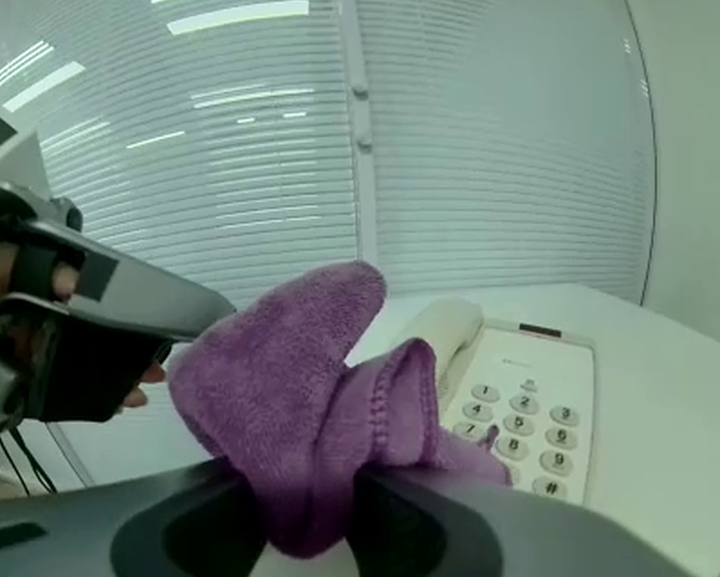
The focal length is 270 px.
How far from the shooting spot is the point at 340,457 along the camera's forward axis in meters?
0.080

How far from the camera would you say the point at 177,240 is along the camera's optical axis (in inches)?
19.69

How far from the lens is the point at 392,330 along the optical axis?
0.452 m

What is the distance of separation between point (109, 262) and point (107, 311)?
0.068 feet

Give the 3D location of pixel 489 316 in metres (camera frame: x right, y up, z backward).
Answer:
(0.255, -0.051, -0.524)

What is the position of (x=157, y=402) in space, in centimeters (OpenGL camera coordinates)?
(-53.7, -31.0, -56.7)

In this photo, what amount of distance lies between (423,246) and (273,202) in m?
0.345

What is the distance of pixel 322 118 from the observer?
0.516 metres

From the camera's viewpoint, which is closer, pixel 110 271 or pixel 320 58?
pixel 110 271

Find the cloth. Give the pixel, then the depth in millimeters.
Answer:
(304, 392), 84 millimeters

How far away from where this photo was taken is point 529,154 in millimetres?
626

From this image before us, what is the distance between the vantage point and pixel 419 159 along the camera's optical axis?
1.909ft

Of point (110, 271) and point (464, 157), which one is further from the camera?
point (464, 157)

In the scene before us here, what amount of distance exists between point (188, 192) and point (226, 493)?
590 mm

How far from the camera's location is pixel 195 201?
492 millimetres

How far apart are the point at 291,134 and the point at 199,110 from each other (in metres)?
0.201

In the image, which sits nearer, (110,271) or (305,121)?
(110,271)

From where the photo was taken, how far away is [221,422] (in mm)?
74
